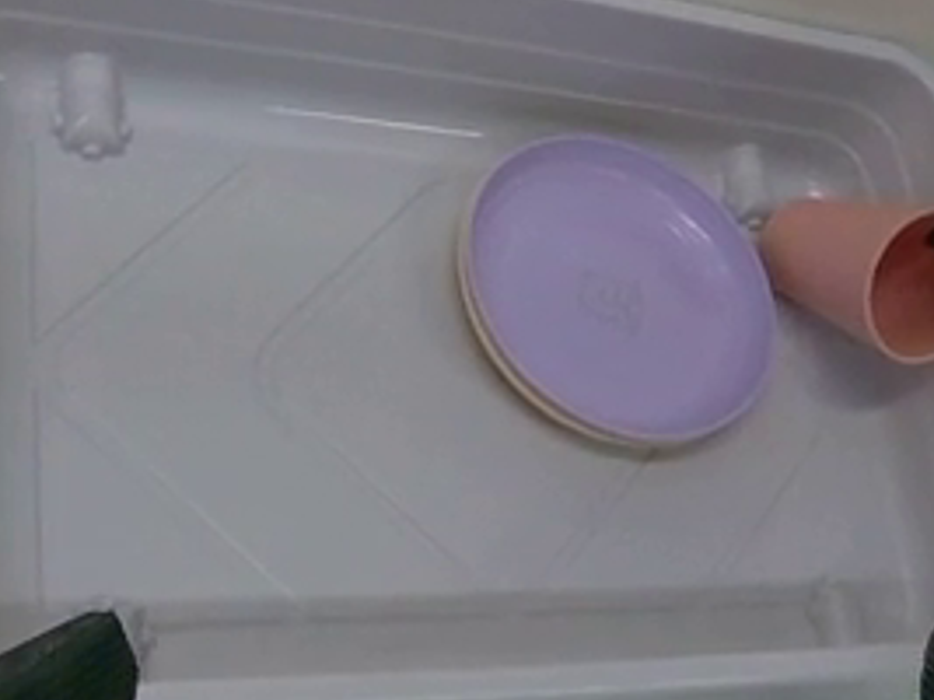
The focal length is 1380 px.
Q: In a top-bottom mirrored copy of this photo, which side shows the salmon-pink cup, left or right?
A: right
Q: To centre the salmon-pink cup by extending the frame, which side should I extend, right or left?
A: right
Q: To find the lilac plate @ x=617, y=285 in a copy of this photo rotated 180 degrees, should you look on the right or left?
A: left
